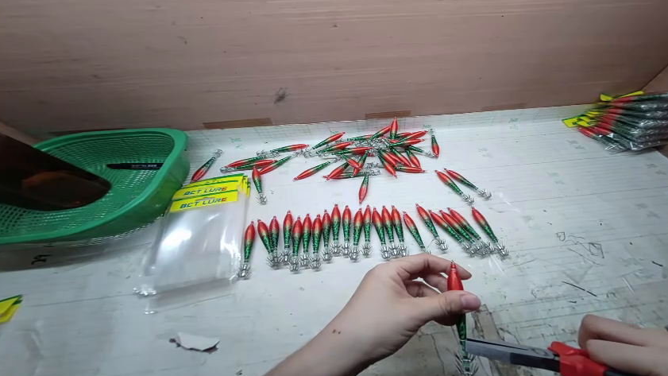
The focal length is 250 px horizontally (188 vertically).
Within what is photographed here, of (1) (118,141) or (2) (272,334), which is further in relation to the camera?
(1) (118,141)

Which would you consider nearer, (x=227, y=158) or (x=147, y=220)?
(x=147, y=220)

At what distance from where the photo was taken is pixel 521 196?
0.374 metres

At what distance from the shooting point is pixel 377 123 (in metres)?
0.509

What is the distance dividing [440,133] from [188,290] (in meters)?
0.533

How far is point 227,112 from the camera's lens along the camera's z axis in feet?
1.629

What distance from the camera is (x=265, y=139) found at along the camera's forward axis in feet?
1.849

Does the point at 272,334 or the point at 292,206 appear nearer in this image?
the point at 272,334

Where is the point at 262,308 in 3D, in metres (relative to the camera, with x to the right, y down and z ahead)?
(-0.081, 0.200, 0.365)

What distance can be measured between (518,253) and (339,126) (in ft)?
1.430

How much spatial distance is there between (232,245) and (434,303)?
0.314 meters

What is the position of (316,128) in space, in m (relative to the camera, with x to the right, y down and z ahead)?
(-0.030, -0.168, 0.530)

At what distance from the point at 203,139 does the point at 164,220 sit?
8.68 inches

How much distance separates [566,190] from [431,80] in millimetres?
354

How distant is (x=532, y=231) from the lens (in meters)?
0.333

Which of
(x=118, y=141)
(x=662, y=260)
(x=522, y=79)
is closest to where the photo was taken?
(x=662, y=260)

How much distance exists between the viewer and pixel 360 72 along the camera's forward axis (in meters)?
0.388

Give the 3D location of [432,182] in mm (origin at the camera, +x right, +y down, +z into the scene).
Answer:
(178, -12, 421)

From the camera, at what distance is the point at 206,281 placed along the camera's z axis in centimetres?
40.0

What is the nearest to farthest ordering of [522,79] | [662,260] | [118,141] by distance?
1. [662,260]
2. [522,79]
3. [118,141]

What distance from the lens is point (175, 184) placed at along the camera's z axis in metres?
0.507

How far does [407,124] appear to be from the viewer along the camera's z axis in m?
0.499

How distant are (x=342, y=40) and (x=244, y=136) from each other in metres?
0.323
